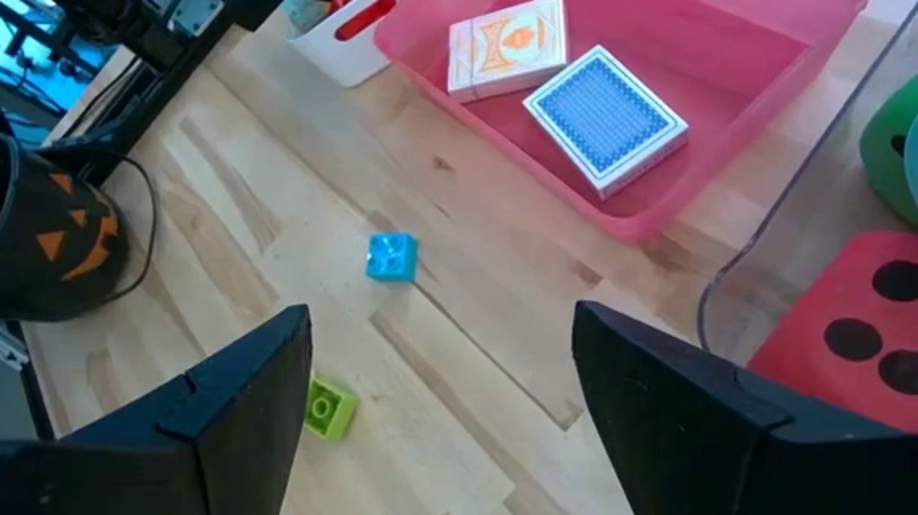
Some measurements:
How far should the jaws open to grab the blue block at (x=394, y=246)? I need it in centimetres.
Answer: 3.6 cm.
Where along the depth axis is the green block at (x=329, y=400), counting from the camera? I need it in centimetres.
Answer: 37.2 cm.
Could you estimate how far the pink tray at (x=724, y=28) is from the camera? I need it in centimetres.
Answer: 34.8 cm.
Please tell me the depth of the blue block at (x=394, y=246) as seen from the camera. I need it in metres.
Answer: 0.387 m.
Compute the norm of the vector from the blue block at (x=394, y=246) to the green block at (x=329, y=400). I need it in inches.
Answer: 4.7 in.
